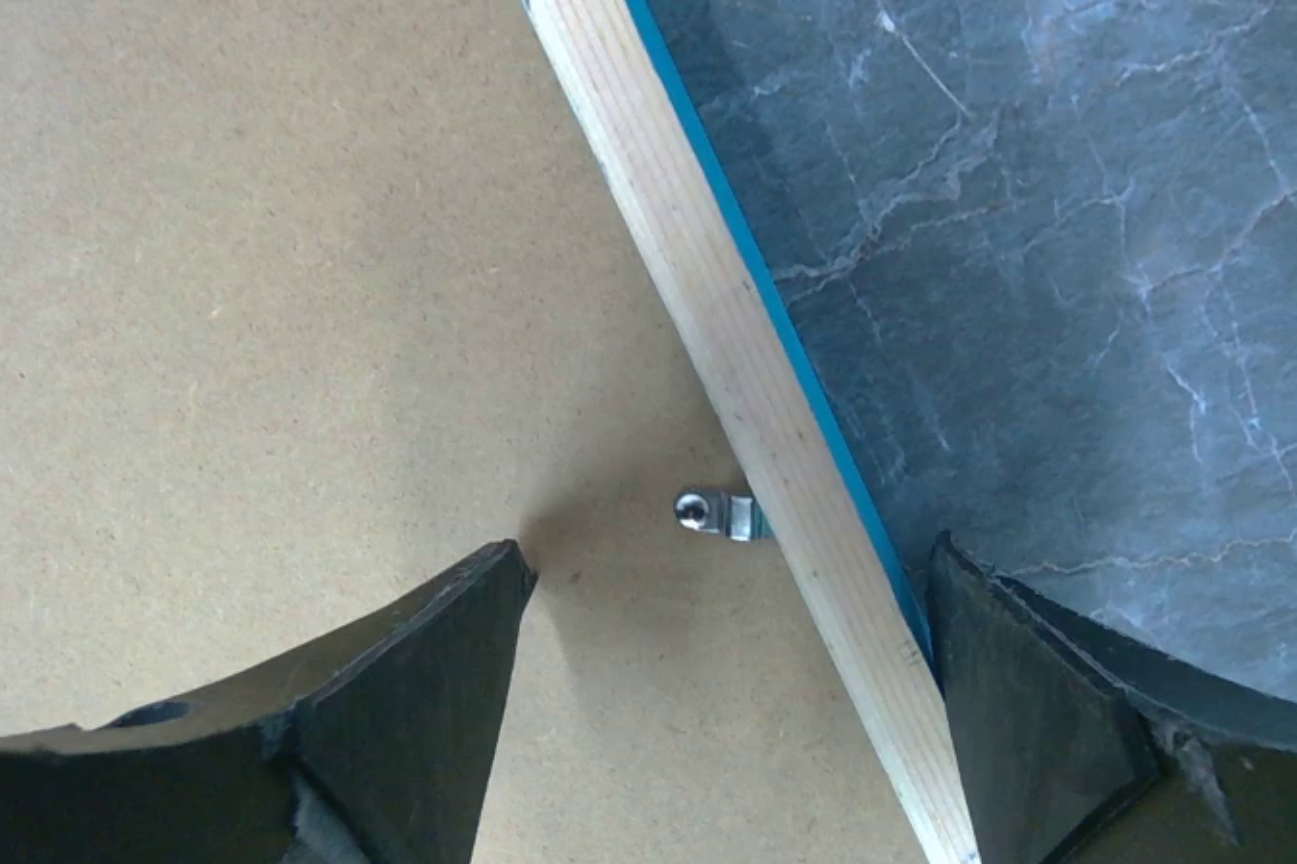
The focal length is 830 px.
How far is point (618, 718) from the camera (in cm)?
16.7
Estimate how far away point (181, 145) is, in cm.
15.4
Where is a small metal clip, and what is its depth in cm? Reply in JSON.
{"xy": [714, 510], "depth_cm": 15.2}
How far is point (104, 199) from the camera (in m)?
0.16
